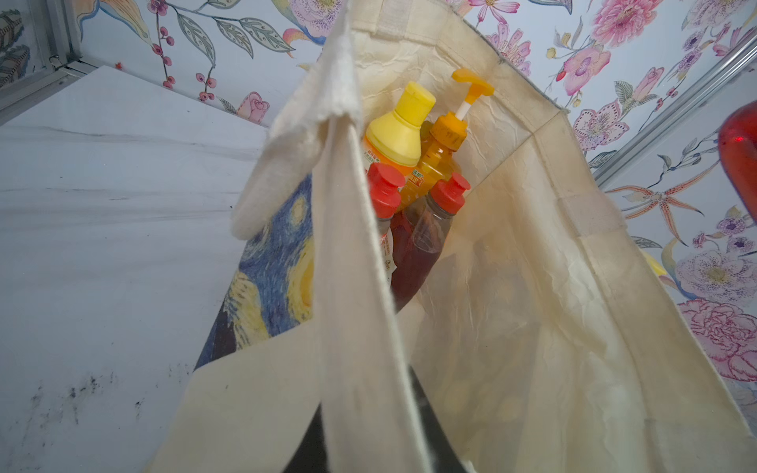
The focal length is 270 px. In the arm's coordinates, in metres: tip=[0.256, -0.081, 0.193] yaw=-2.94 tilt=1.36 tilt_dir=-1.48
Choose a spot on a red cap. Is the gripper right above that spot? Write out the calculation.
Red cap: pixel (448, 191)
Spot straight below the gripper: below the picture
Error right in the picture ≈ 0.063 m
Error up in the picture ≈ 0.146 m
Picture right, in the arm's axes = (cos(yaw), sin(yaw)) = (cos(-2.94), sin(-2.94)) = (-0.980, -0.200)
Picture up, in the arm's axes = (-sin(yaw), cos(yaw)) = (0.200, -0.980)
Move = error right × picture right + error up × picture up = 0.063 × (-0.980, -0.200) + 0.146 × (0.200, -0.980) = (-0.033, -0.156) m
Goal = tip + move = (0.256, -0.081) + (-0.033, -0.156) = (0.223, -0.237) m
Distance to move = √((-0.033)² + (-0.156)²) = 0.159 m
Lined up (within 0.02 m)? 0.159 ≥ 0.02, so no
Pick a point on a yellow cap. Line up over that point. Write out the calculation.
Yellow cap: pixel (416, 102)
Spot straight below the gripper: below the picture
Error right in the picture ≈ 0.012 m
Error up in the picture ≈ 0.178 m
Picture right, in the arm's axes = (cos(yaw), sin(yaw)) = (cos(-2.94), sin(-2.94)) = (-0.980, -0.200)
Picture up, in the arm's axes = (-sin(yaw), cos(yaw)) = (0.200, -0.980)
Move = error right × picture right + error up × picture up = 0.012 × (-0.980, -0.200) + 0.178 × (0.200, -0.980) = (0.024, -0.177) m
Goal = tip + move = (0.256, -0.081) + (0.024, -0.177) = (0.280, -0.258) m
Distance to move = √(0.024² + (-0.177)²) = 0.179 m
Lined up already (within 0.02 m)? 0.179 ≥ 0.02, so no
